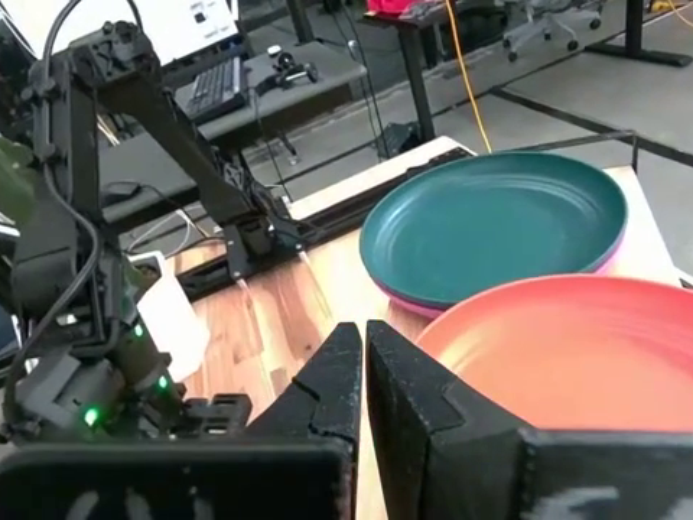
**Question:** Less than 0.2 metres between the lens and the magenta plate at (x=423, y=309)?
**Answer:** No.

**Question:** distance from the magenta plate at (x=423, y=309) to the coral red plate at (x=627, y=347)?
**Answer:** About 0.121 metres.

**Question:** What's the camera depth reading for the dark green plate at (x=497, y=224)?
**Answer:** 0.402 metres, roughly.

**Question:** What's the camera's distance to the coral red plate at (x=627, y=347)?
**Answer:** It's roughly 0.268 metres from the lens.

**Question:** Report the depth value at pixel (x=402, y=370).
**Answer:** Looks like 0.078 metres.

